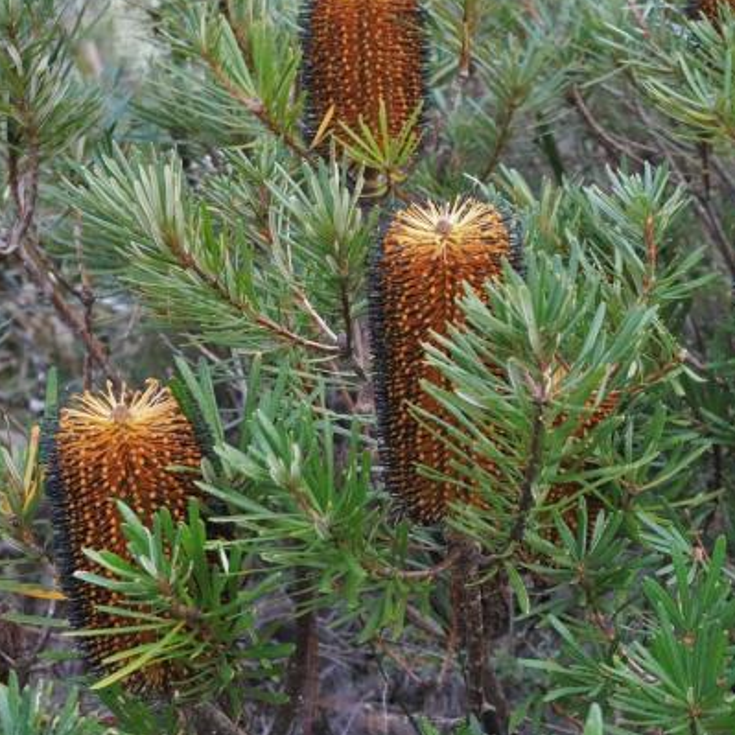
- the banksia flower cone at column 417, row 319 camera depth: 95 centimetres.
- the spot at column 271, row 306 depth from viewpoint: 109 centimetres.
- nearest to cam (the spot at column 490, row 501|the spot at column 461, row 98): The spot at column 490, row 501.
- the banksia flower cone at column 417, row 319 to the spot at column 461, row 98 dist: 37 centimetres.
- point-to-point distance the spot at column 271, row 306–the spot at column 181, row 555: 18 centimetres.
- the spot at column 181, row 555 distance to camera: 95 centimetres.
